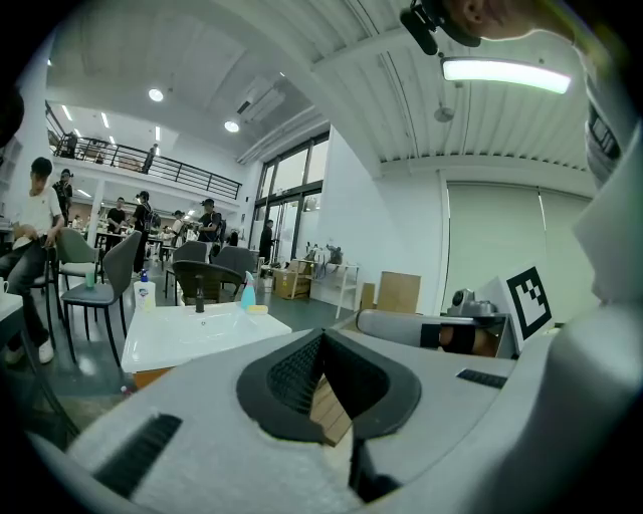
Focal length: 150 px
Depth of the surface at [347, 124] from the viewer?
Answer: about 1.41 m
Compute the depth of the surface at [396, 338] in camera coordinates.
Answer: about 0.11 m
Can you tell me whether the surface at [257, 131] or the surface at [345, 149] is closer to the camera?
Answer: the surface at [345, 149]
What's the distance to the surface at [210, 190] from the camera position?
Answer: about 4.58 m
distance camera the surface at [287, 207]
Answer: about 4.30 m
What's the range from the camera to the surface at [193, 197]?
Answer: about 4.23 m
